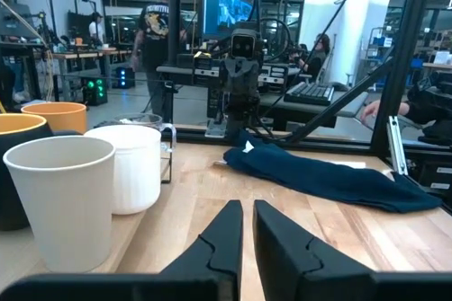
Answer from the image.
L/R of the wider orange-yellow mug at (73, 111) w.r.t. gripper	Left.
